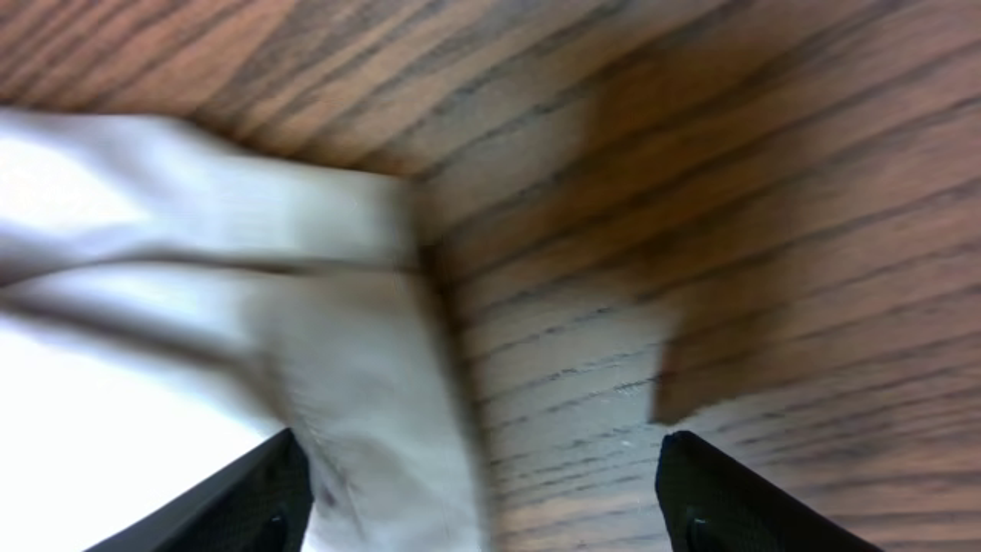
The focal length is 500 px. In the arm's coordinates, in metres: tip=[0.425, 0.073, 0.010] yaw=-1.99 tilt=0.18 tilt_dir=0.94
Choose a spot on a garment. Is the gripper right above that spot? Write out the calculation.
Garment: at (216, 319)
Where the gripper would land: (500, 400)
Gap right in the picture ≈ -0.065 m
Gap up in the picture ≈ 0.016 m
Picture right, in the arm's axes = (cos(yaw), sin(yaw)) = (cos(-1.99), sin(-1.99)) = (-0.407, -0.913)
Picture up, in the arm's axes = (-sin(yaw), cos(yaw)) = (0.913, -0.407)
Move = gap right × picture right + gap up × picture up = -0.065 × (-0.407, -0.913) + 0.016 × (0.913, -0.407) = (0.041, 0.053) m
Target = tip + move = (0.425, 0.073) + (0.041, 0.053) = (0.466, 0.126) m
Distance to move = √(0.041² + 0.053²) = 0.067 m
Lined up (within 0.02 m)? 0.067 ≥ 0.02, so no
